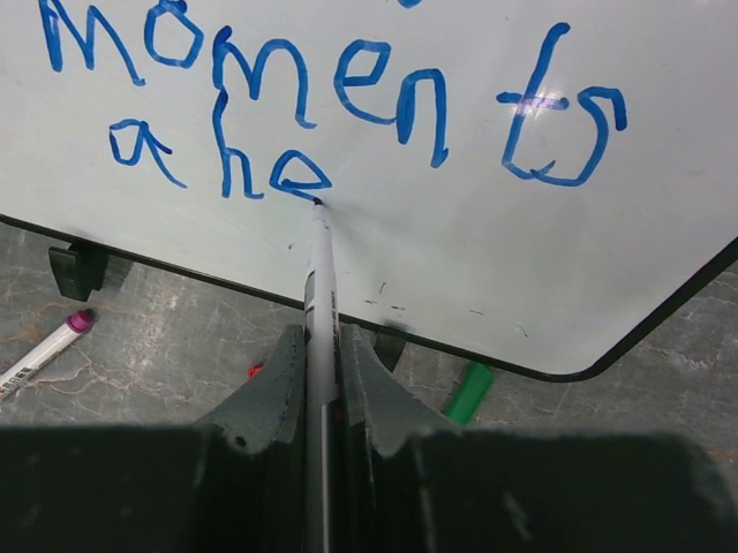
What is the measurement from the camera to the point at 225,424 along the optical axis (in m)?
0.074

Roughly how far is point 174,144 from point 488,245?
11.7cm

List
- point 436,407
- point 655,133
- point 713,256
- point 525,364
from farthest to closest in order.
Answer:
point 436,407 → point 525,364 → point 713,256 → point 655,133

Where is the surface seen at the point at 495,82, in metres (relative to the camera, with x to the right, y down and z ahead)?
(0.034, -0.052, 0.136)

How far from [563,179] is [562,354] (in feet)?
0.301

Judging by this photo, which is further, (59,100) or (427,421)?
(59,100)

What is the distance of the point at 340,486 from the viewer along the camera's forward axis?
8.9 centimetres

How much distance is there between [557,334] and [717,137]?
95 millimetres

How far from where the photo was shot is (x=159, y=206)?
0.198 metres

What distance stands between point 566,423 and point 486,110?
18.4 cm

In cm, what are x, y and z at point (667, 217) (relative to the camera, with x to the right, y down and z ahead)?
(9.0, -1.8, 15.7)

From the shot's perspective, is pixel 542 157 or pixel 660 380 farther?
pixel 660 380

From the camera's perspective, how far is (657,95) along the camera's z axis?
13.1cm

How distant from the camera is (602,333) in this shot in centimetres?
20.2

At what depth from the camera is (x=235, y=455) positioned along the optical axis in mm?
41

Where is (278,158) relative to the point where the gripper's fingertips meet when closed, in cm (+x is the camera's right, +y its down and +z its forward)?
(-1.9, -5.8, 2.0)

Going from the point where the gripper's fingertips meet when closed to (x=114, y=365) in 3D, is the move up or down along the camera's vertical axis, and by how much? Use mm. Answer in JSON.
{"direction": "down", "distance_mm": 29}

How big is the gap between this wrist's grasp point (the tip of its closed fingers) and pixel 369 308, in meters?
0.073

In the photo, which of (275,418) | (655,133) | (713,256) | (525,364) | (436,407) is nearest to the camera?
(275,418)

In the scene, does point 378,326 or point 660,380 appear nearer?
point 378,326

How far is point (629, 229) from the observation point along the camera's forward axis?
16.3 centimetres

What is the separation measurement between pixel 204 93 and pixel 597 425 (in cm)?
24.2

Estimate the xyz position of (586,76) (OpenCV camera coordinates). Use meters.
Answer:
(0.055, -0.051, 0.131)

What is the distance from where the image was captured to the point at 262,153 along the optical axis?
0.554ft

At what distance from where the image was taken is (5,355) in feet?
0.820

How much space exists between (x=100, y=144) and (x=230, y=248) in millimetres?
63

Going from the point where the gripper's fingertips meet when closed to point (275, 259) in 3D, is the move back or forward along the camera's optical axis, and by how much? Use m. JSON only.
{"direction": "forward", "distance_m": 0.060}
